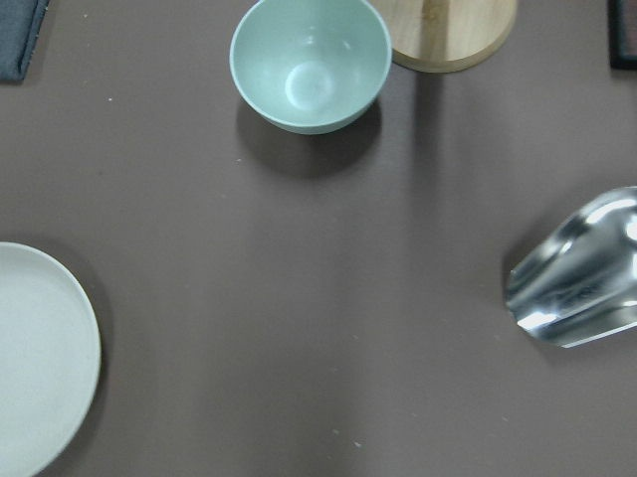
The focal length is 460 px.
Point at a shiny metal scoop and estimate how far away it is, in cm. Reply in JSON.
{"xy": [571, 292], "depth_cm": 35.6}
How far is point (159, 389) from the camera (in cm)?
38.4
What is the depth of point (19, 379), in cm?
39.4
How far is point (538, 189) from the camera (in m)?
0.395
